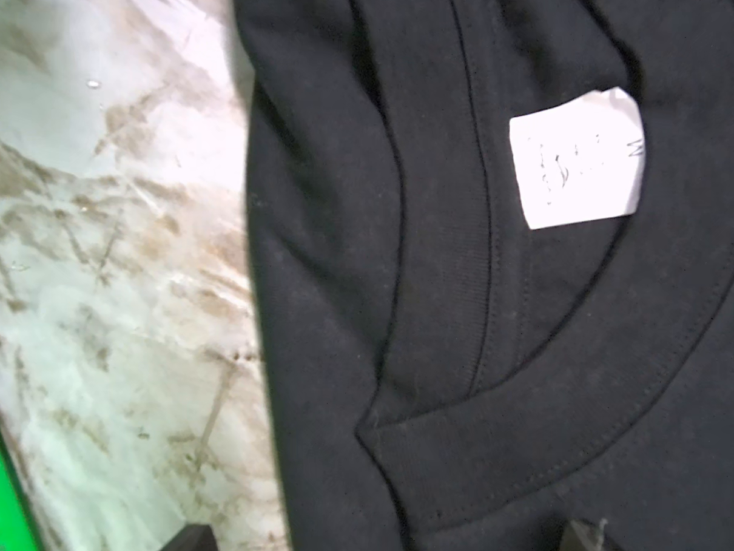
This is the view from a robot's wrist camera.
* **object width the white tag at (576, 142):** 3.2 cm
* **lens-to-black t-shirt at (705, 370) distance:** 9.7 cm
